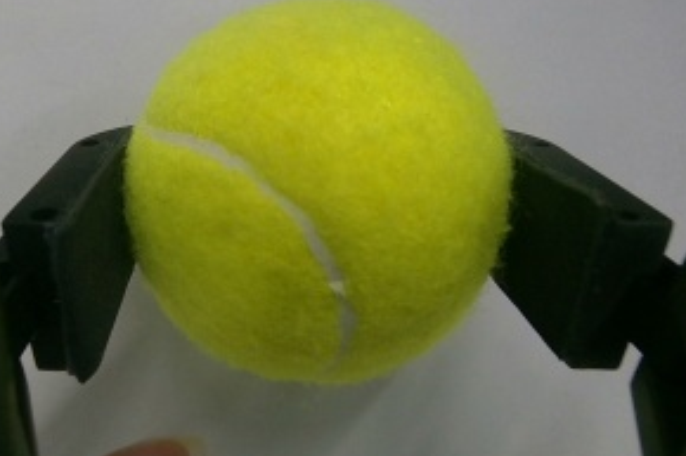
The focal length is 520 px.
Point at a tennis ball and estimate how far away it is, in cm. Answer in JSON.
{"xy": [318, 166], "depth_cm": 7.4}
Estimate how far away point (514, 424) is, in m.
0.125
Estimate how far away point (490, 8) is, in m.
0.172
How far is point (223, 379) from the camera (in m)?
0.116
